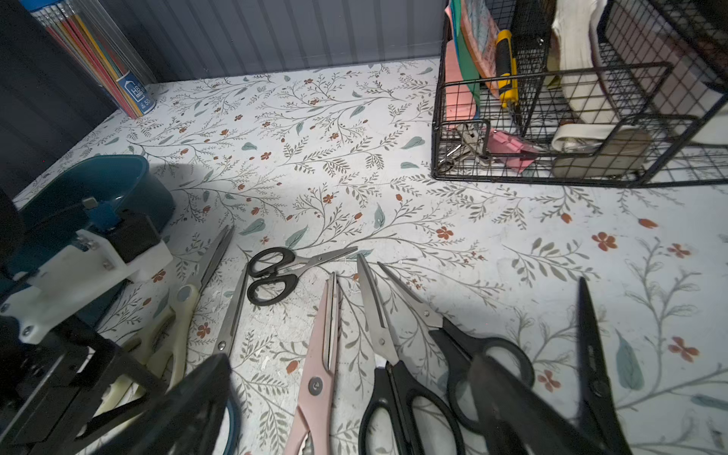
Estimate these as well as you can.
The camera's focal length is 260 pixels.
how much further back is the spot at pixel (244, 19) compared to the black-handled scissors near (397, 382) Approx. 323mm
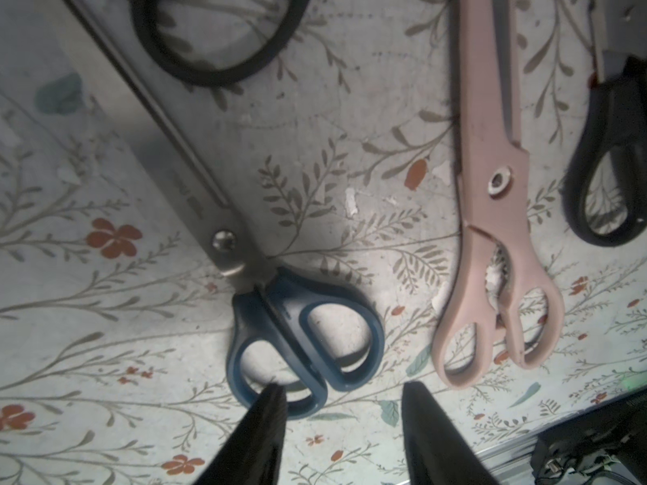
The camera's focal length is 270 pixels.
how much further back is the spot at pixel (425, 305) compared to the spot at pixel (262, 53) Approx. 54mm
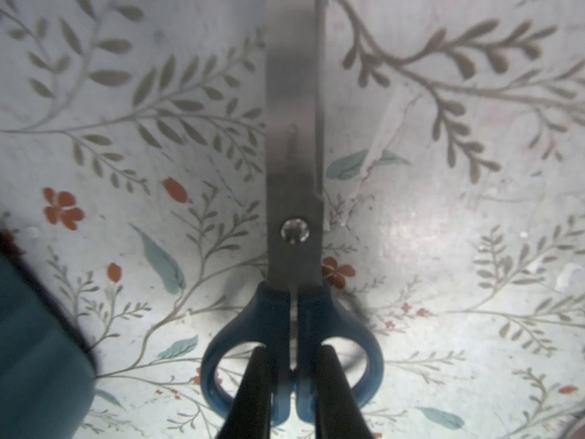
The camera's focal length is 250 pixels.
how much further back is the spot at pixel (547, 368) compared to the matte floral mat near (471, 227) Approx. 21mm
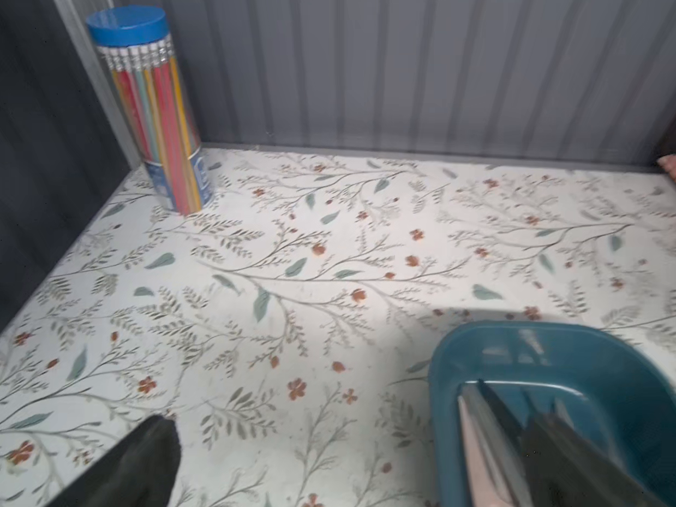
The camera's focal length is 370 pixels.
how much further back is the spot at pixel (229, 362) compared to the pink scissors near (492, 459) Approx. 67mm
